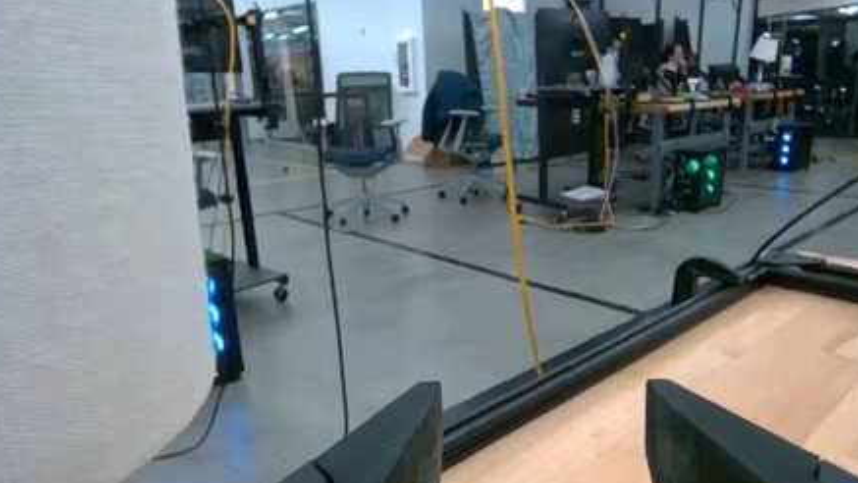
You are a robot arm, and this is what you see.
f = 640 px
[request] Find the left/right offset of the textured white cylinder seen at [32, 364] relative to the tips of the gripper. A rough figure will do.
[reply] Left by 10 centimeters
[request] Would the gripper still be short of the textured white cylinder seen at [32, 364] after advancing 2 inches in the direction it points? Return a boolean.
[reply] False
